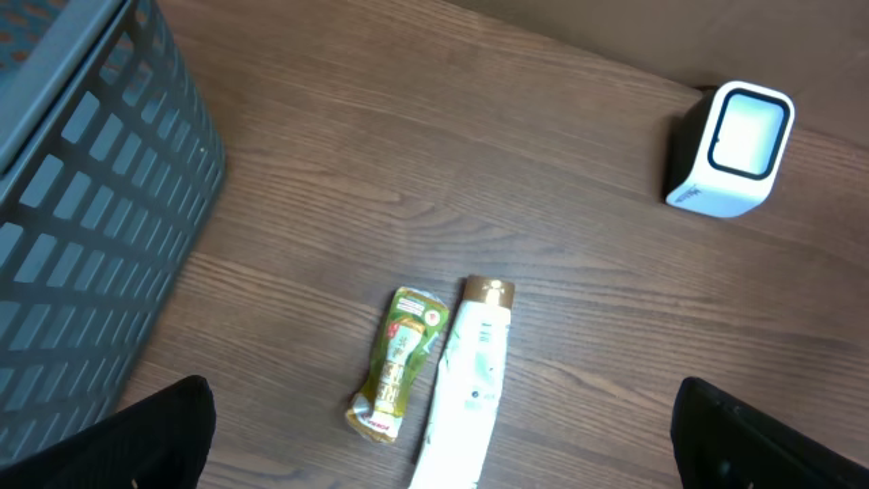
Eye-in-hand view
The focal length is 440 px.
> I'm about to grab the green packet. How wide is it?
Approximately 0.045 meters.
